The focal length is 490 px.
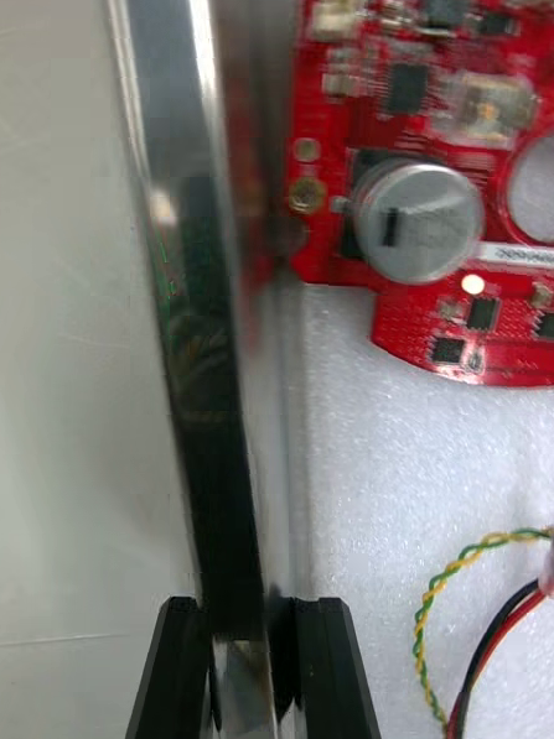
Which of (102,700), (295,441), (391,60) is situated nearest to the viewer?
(391,60)

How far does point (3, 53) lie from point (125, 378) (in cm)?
6.2

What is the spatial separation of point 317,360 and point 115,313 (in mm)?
42

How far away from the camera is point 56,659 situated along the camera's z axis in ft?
0.406

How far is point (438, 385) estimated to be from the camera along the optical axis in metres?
0.100

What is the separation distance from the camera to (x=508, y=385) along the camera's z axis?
0.320ft

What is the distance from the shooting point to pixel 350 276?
0.090m

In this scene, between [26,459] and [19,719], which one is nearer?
[26,459]

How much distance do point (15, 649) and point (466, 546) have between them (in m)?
0.116

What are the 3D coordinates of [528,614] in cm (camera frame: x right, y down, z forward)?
(6.0, 5.9, 11.8)

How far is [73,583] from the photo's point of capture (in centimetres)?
11.7

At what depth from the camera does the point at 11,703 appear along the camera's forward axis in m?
0.128

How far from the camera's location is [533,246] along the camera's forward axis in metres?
0.089

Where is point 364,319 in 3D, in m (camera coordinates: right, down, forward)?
(0.017, -0.010, 0.096)

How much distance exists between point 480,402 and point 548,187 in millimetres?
42

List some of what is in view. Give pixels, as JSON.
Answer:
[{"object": "twisted cable", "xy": [438, 583]}]

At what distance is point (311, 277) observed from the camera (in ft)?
0.296

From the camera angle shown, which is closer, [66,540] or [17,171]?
[17,171]
